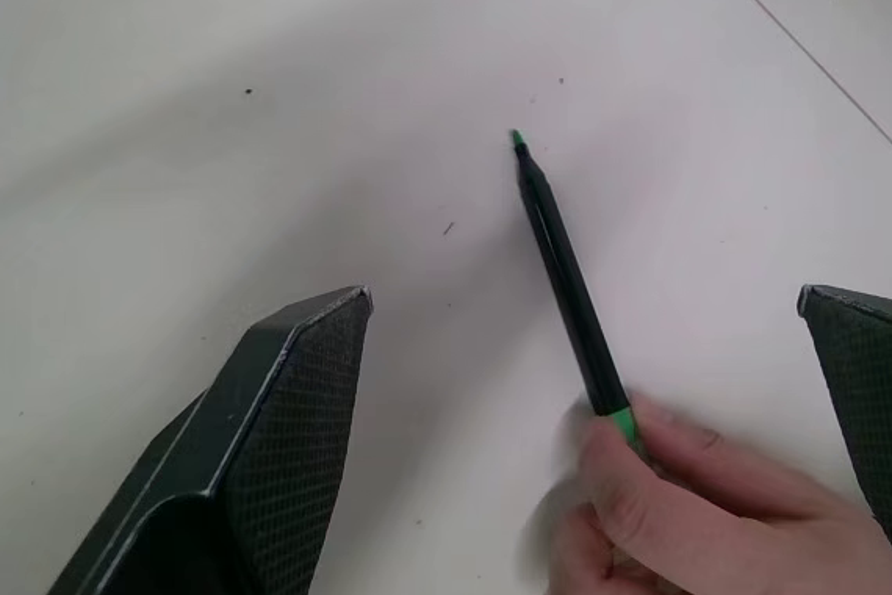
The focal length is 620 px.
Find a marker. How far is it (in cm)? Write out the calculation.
Position in the image: (559, 279)
Edges: (511, 132), (619, 429)
Apparent size = √((619 - 511)² + (429 - 132)²) = 316 px
True size ≈ 10.2 cm
Distance = focal length · true size / apparent size = 620 · 10.2 / 316 = 20.0 cm
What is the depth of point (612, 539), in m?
0.160
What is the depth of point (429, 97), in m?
0.202
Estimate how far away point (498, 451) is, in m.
0.189
